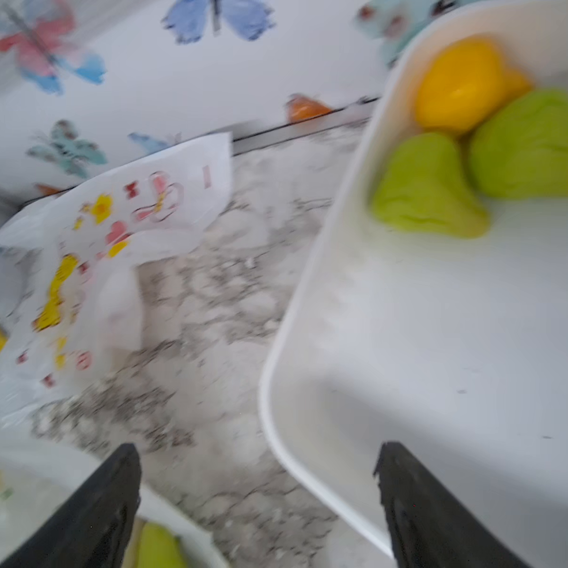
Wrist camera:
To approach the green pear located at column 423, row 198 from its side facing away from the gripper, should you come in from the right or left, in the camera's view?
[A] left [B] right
[B] right
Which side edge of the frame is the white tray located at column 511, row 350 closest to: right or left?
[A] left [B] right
[B] right
